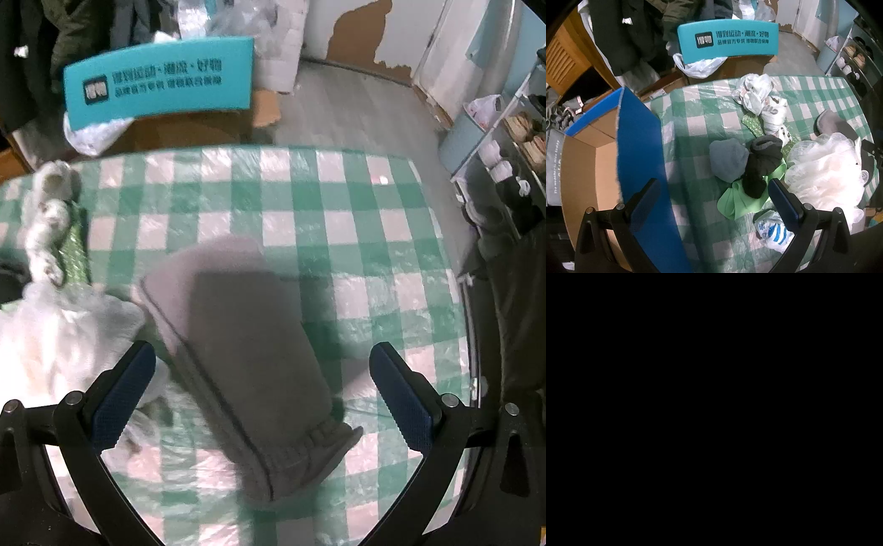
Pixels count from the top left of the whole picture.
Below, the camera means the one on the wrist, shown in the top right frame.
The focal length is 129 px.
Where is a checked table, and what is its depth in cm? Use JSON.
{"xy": [701, 117], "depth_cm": 21.8}
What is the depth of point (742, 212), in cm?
16.0
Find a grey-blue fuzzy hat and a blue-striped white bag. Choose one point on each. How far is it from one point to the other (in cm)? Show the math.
Grey-blue fuzzy hat: at (728, 159), depth ≈ 16.1 cm
Blue-striped white bag: at (773, 231), depth ≈ 12.0 cm
Gap across the image ≈ 10.6 cm
Depth gap = 16.1 - 12.0 = 4.1 cm
Straight-line distance = √(gap across the image² + depth gap²) = √(10.6² + 4.1²) = 11.4 cm
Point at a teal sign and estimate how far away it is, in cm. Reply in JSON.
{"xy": [727, 40], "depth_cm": 30.6}
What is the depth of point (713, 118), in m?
0.220
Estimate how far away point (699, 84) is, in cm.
23.3
